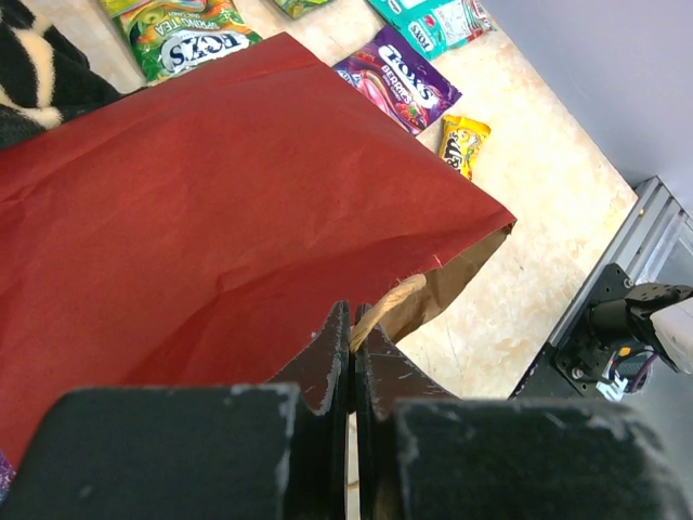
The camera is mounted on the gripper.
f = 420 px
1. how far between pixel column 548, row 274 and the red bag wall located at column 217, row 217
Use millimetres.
Close to 463 millimetres.
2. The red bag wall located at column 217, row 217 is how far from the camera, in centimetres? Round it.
26 centimetres.
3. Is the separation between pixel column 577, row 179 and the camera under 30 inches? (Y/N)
Y
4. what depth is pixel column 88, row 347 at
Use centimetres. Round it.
Its depth is about 22 centimetres.
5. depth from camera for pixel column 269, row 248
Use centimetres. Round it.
25 centimetres.
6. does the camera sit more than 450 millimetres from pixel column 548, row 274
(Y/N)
Y
